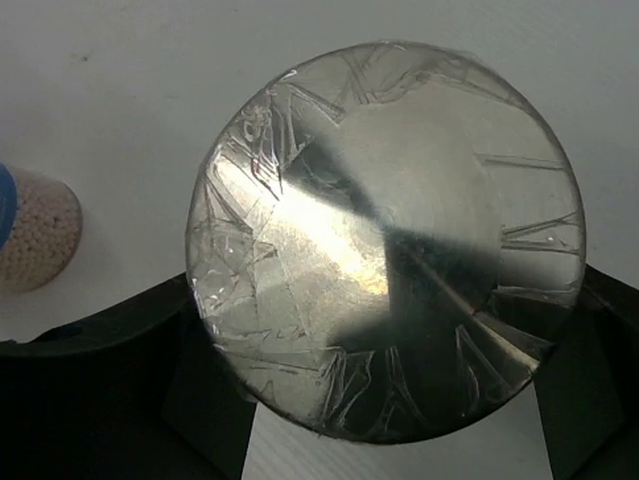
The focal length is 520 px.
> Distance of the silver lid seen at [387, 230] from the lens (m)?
That's 0.087 m.
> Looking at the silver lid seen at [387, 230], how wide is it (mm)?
The silver lid seen at [387, 230]: about 68 mm.
